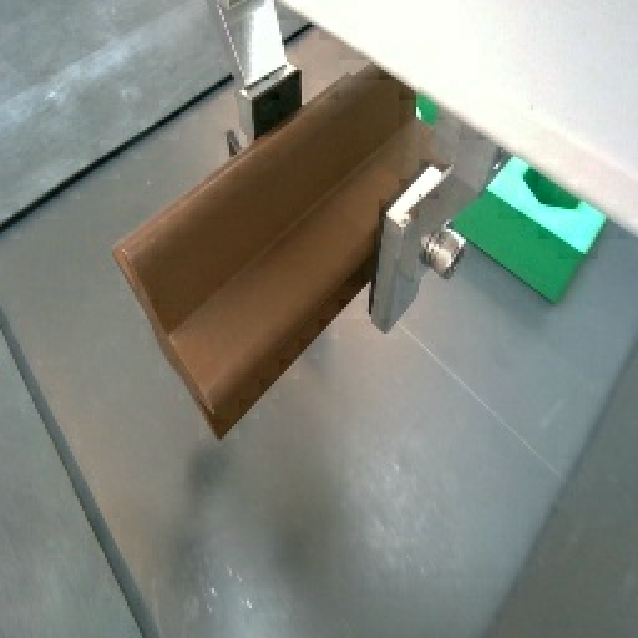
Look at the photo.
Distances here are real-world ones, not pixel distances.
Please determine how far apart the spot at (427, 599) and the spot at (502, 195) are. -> 24.5 centimeters
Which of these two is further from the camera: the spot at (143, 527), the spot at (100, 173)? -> The spot at (100, 173)
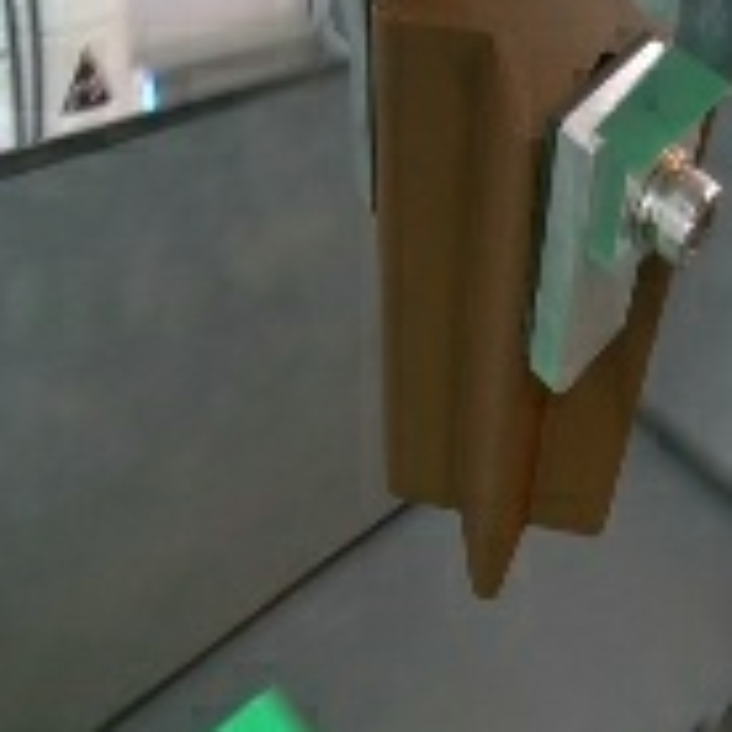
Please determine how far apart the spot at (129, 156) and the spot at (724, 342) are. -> 42.2 centimeters
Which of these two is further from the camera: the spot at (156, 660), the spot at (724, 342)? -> The spot at (724, 342)
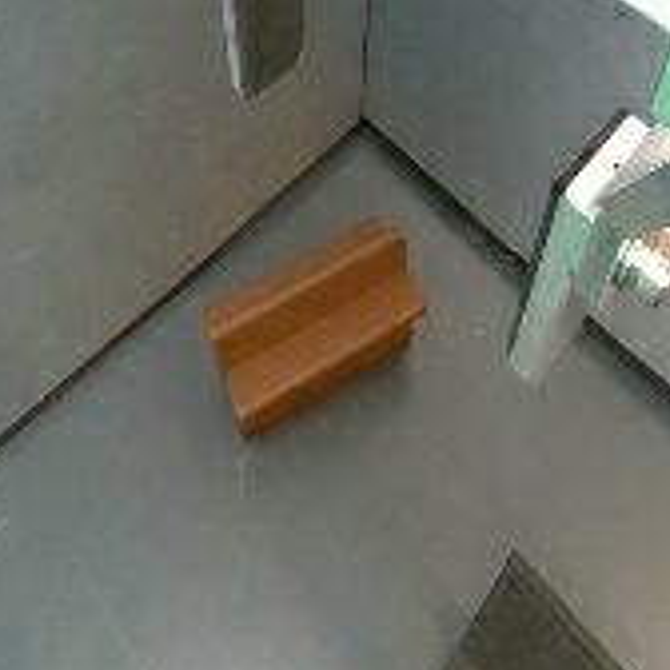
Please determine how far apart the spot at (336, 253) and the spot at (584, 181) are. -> 20.1 centimeters
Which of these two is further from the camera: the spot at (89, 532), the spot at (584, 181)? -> The spot at (89, 532)
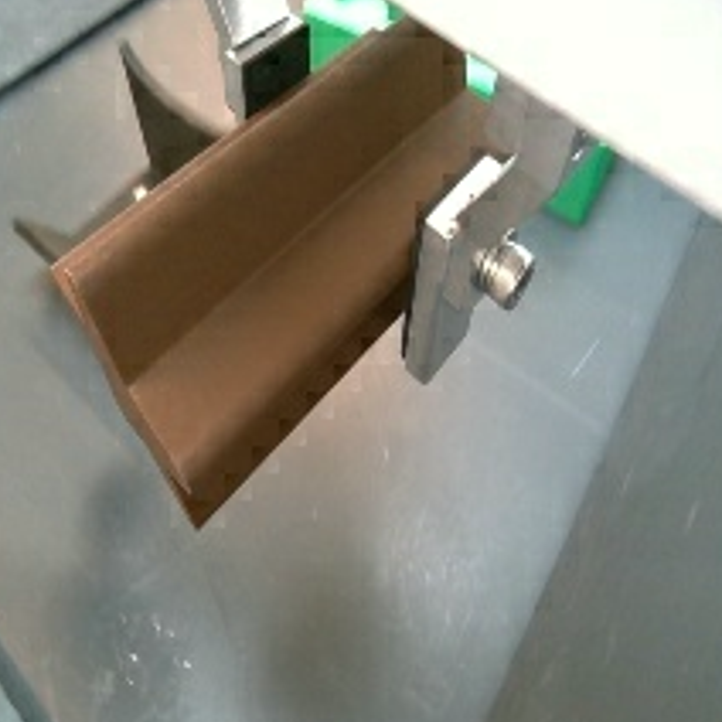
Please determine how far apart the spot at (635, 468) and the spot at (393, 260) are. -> 18.2 centimeters
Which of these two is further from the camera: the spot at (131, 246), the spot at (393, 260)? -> The spot at (393, 260)
